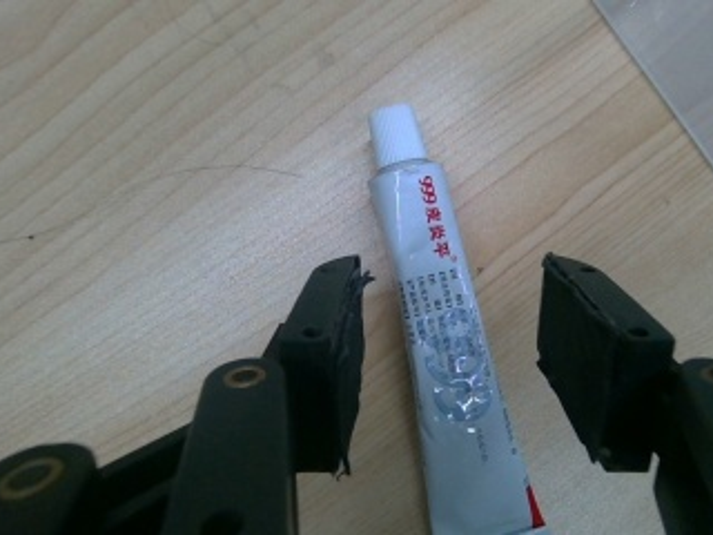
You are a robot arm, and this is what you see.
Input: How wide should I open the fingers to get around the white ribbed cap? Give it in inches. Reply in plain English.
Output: 0.5 inches or so.
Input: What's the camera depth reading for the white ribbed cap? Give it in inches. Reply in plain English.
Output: 5.2 inches, roughly.
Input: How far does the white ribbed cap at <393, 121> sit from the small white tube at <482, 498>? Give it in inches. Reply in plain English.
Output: Roughly 3.9 inches in a straight line.
